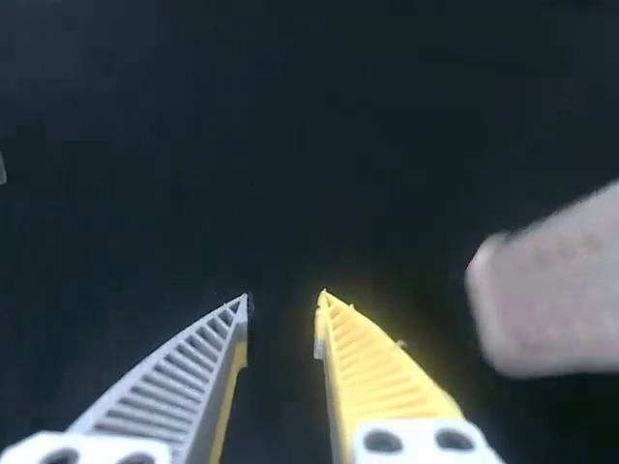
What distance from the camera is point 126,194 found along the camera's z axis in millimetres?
225

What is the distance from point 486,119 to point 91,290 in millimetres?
232

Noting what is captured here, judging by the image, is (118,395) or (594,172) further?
(594,172)

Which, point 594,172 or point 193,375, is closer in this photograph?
point 193,375

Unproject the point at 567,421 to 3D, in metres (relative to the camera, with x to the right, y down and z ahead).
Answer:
(0.134, 0.098, 0.219)

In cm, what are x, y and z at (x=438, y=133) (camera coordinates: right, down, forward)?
(7.9, -5.2, 25.0)

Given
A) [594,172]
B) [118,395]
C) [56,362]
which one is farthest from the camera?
[594,172]

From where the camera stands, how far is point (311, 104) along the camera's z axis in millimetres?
252

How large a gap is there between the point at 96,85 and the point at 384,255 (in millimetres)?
180

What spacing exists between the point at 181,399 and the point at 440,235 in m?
0.180

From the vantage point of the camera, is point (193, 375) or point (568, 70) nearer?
point (193, 375)

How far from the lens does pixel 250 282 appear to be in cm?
21.5

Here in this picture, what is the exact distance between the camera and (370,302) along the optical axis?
0.220 meters

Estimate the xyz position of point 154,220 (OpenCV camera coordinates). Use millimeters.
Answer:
(-72, -2, 220)

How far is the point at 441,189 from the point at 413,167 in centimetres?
1.9

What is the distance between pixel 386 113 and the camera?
9.93 inches

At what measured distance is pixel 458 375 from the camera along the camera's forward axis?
219 mm

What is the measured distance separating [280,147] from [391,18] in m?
0.111

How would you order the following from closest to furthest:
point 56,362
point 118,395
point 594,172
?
point 118,395 → point 56,362 → point 594,172

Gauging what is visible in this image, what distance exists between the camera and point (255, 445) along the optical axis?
0.655 feet

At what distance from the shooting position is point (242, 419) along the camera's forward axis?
0.662 ft

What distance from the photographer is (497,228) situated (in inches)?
9.39

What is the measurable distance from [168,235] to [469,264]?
0.508 ft
